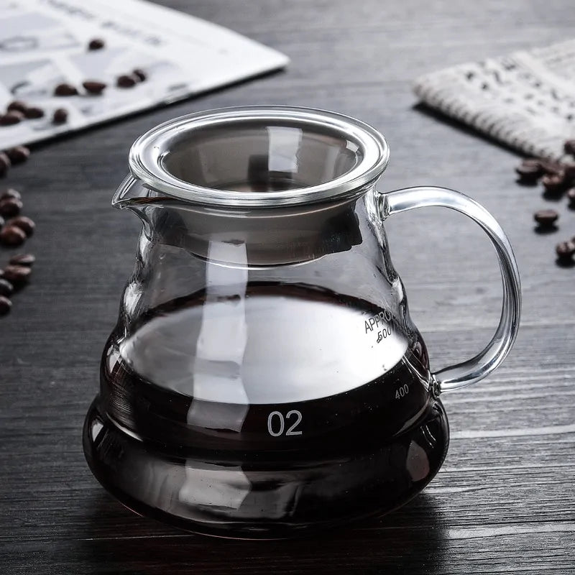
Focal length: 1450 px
Q: How long is the dark coffee liquid at (265, 410) at its longest point (millimetres)? Just the number.
A: 119
Q: how wide the glass carafe is (millimetres)? Just the number.
A: 135
Q: Give your best guess for how wide the carafe glass handle is. Report lengths in millimetres. Just the number.
A: 49
Q: What is the maximum extent of the lid rim (millimetres)? Just the number.
A: 87
Q: Can you estimate how long the carafe base is (millimetres)? Just the number.
A: 111
Q: What's the distance from my viewpoint to the carafe base (millimetres)? Just the number.
A: 474
